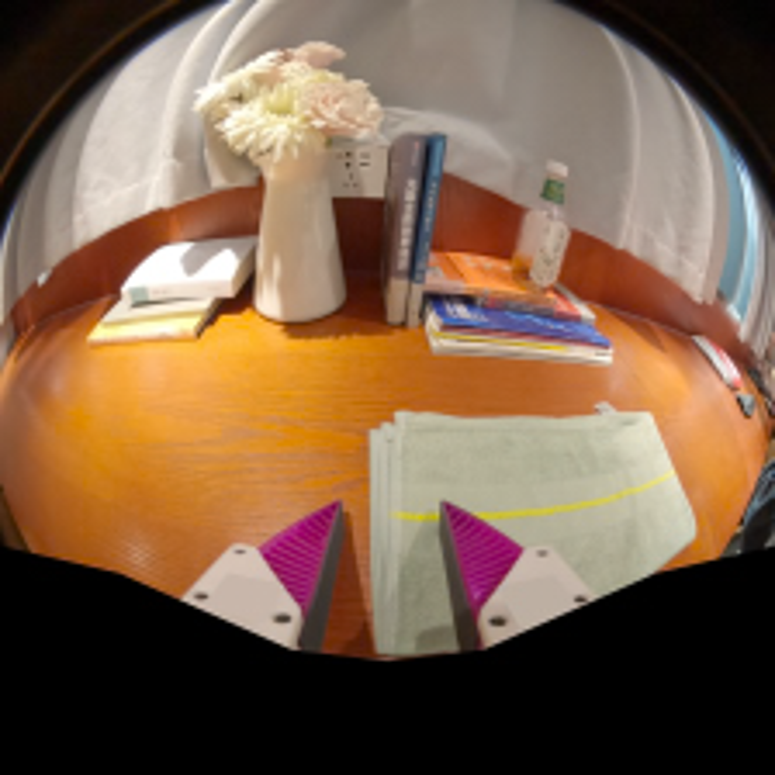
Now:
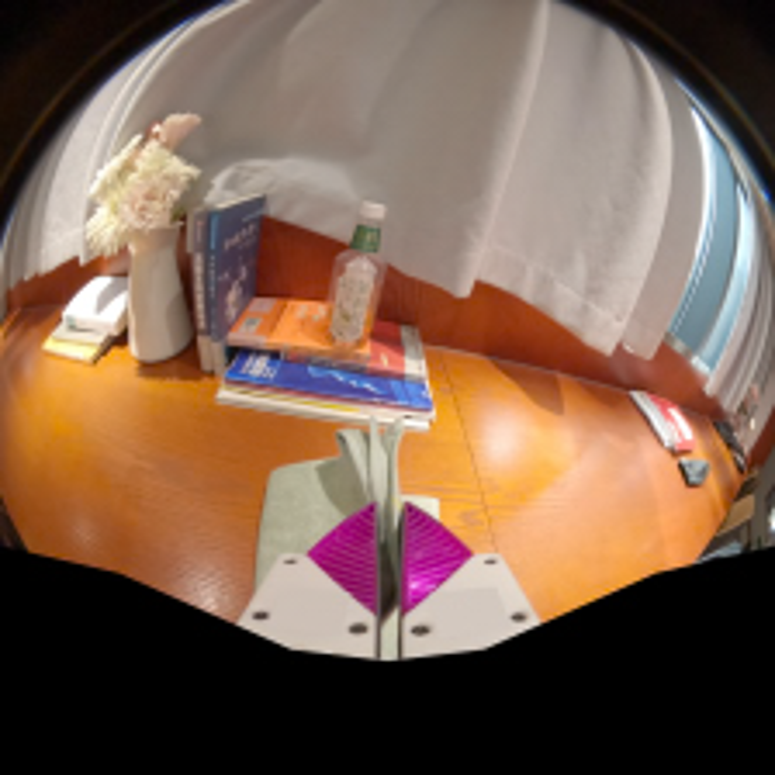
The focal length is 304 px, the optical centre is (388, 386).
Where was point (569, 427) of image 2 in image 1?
[673, 362]
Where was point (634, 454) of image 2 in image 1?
[712, 387]
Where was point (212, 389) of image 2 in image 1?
[417, 340]
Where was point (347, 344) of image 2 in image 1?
[542, 288]
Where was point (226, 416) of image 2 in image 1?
[454, 366]
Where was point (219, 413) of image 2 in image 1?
[445, 363]
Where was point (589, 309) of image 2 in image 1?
[683, 263]
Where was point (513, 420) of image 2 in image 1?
[646, 356]
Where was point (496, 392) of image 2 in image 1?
[626, 335]
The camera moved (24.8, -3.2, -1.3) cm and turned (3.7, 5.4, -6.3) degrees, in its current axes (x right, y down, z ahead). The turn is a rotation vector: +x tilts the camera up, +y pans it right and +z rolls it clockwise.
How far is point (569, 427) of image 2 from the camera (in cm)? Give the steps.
Same point in image 1: (673, 362)
Lens distortion: too large to triangulate
Estimated depth ≈ 49.8 cm
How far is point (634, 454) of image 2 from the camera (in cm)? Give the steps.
Same point in image 1: (712, 387)
Lens distortion: too large to triangulate
Estimated depth ≈ 48.1 cm
